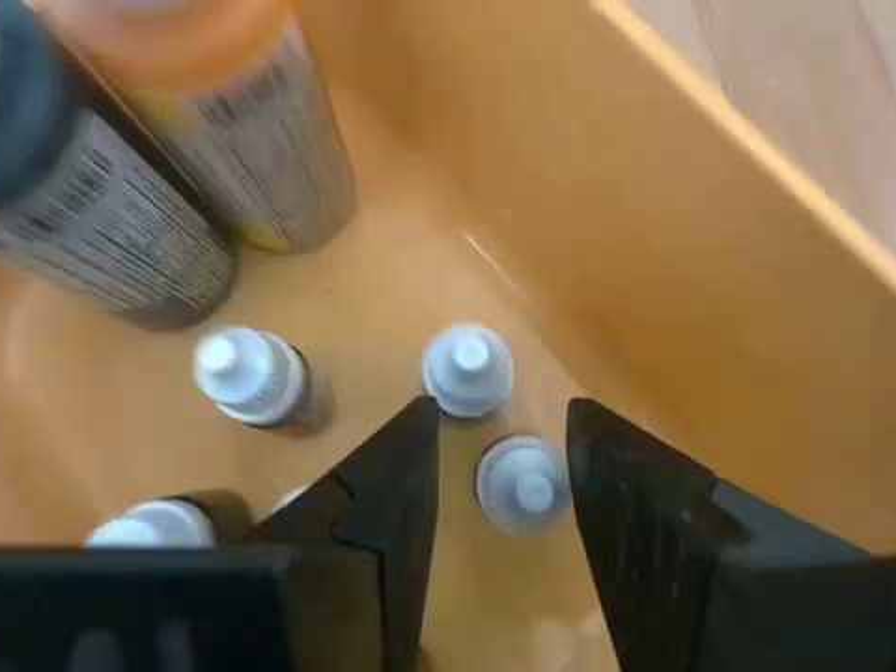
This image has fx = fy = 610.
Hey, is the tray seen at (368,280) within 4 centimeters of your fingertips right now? No.
